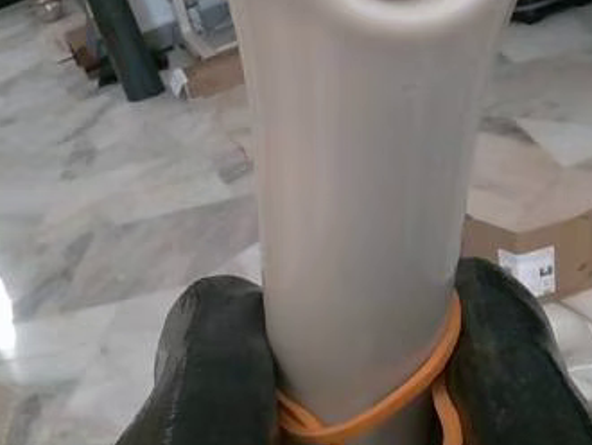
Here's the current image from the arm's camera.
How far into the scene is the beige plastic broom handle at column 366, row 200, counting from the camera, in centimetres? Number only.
6.5

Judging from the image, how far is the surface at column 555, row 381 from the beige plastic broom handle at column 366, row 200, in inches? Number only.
1.0

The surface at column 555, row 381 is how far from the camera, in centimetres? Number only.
6.8

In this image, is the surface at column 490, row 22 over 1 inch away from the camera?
Yes

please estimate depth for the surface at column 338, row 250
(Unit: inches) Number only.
2.7

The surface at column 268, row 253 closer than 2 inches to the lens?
No

